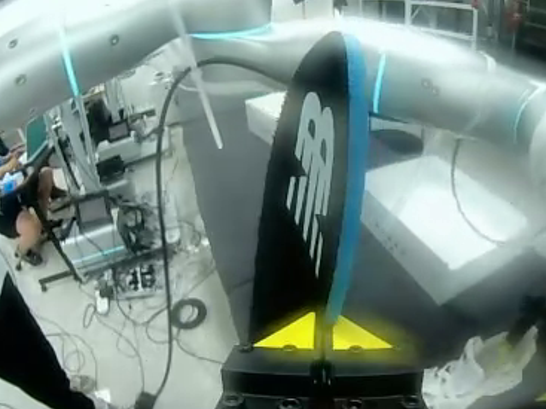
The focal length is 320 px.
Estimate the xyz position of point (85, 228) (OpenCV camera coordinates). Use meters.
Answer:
(-1.196, 0.151, 1.732)

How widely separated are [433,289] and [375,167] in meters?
0.53

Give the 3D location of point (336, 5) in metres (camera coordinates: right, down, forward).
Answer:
(0.856, -3.046, 4.029)

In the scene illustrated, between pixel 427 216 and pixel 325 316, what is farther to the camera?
pixel 427 216

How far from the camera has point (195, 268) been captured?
1.81 m

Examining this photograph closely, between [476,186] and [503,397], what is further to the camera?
[476,186]

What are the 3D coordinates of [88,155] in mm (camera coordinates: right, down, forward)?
(-1241, -309, 1815)

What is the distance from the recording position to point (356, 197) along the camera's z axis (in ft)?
0.30

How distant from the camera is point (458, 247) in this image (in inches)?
20.34

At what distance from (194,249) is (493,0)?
11.160ft

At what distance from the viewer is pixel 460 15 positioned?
2.81 meters

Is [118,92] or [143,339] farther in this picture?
[118,92]

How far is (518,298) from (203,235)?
181.5 centimetres

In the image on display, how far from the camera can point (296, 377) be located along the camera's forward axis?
0.238ft

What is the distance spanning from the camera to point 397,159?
1.02m

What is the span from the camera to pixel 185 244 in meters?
1.99

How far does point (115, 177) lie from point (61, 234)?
0.66 meters

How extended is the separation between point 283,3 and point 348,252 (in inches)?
188.57

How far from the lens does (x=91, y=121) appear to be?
307.0 centimetres

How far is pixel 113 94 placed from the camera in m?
3.08

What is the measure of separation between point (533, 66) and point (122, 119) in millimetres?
5900

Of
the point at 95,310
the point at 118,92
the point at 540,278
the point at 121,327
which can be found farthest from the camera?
the point at 118,92

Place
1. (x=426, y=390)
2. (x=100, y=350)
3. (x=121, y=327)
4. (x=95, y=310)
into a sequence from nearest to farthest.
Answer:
(x=426, y=390) < (x=100, y=350) < (x=121, y=327) < (x=95, y=310)
